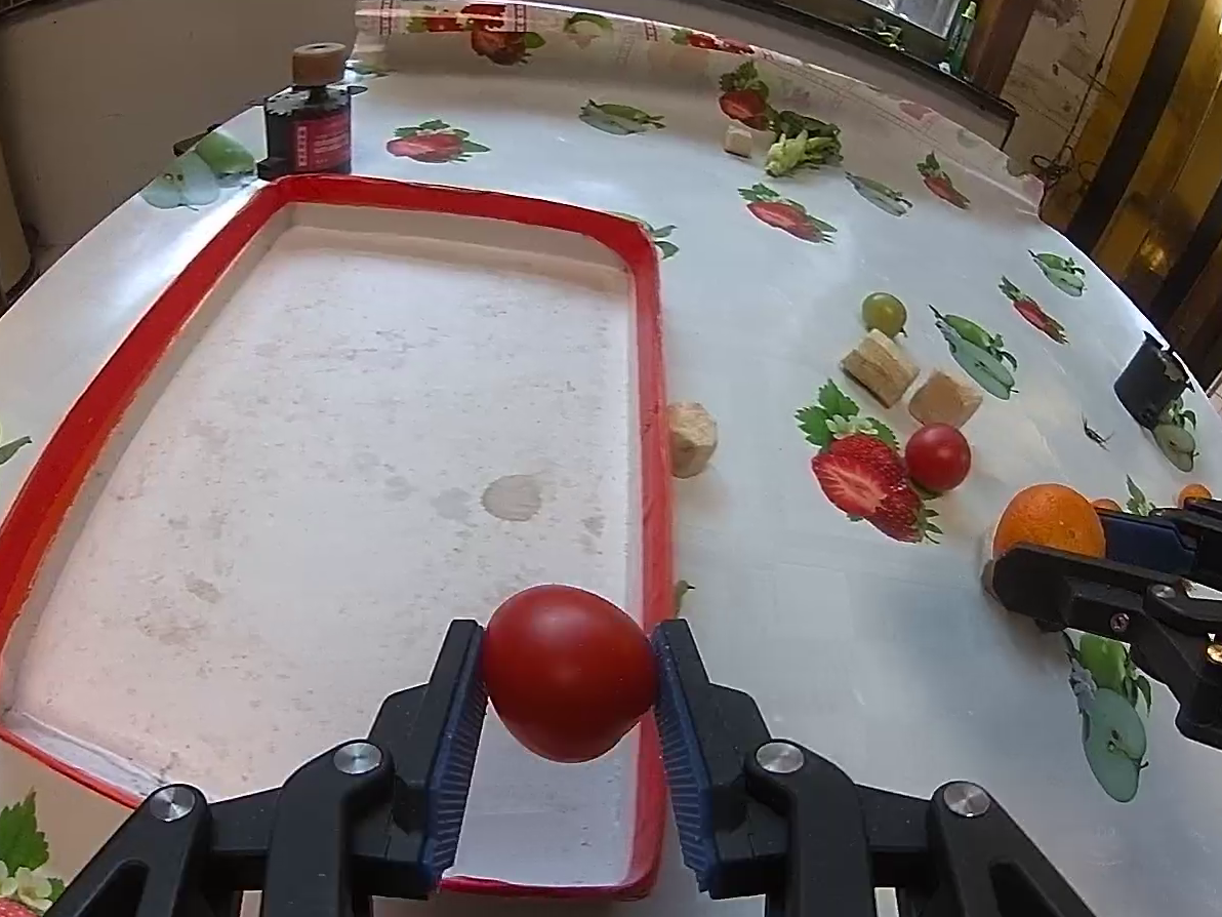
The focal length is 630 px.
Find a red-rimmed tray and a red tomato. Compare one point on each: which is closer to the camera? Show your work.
Red-rimmed tray: at (76, 661), depth ≈ 14.7 cm
Red tomato: at (566, 665), depth ≈ 10.4 cm
Comparison: 10.4 < 14.7
Answer: red tomato
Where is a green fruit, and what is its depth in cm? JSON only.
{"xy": [885, 313], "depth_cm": 32.3}
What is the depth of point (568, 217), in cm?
30.9
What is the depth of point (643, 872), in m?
0.120
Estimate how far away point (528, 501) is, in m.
0.219
